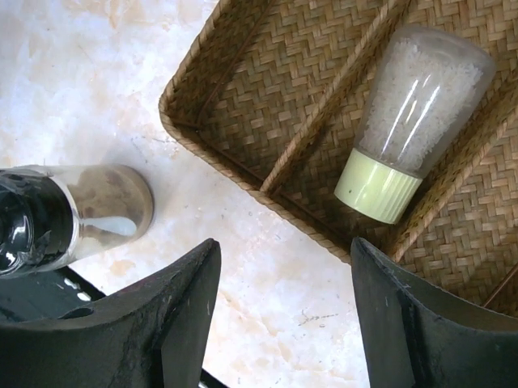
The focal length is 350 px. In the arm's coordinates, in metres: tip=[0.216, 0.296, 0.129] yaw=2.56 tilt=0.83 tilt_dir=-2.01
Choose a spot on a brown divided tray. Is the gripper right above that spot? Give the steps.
Brown divided tray: at (517, 222)
Where the gripper would land: (301, 227)
Offset right in the image ≈ 0.143 m
Offset up in the image ≈ -0.001 m
Image right, in the arm's axes = (cos(yaw), sin(yaw)) = (cos(2.56), sin(2.56)) = (-0.836, 0.549)
Image up, in the arm's axes = (-sin(yaw), cos(yaw)) = (-0.549, -0.836)
Move = offset right × image right + offset up × image up = 0.143 × (-0.836, 0.549) + (-0.001) × (-0.549, -0.836) = (-0.119, 0.079) m
Target = tip + move = (0.216, 0.296) + (-0.119, 0.079) = (0.097, 0.375) m
Length of the move = √((-0.119)² + 0.079²) = 0.143 m
Lined up (within 0.02 m)? 0.143 ≥ 0.02, so no
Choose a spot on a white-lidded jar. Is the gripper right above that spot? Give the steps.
White-lidded jar: at (436, 69)
Where the gripper would land: (301, 227)
Offset right in the image ≈ 0.075 m
Offset up in the image ≈ 0.089 m
Image right, in the arm's axes = (cos(yaw), sin(yaw)) = (cos(2.56), sin(2.56)) = (-0.836, 0.549)
Image up, in the arm's axes = (-sin(yaw), cos(yaw)) = (-0.549, -0.836)
Move = offset right × image right + offset up × image up = 0.075 × (-0.836, 0.549) + 0.089 × (-0.549, -0.836) = (-0.112, -0.033) m
Target = tip + move = (0.216, 0.296) + (-0.112, -0.033) = (0.104, 0.263) m
Length of the move = √((-0.112)² + (-0.033)²) = 0.117 m
Lined up (within 0.02 m)? 0.117 ≥ 0.02, so no
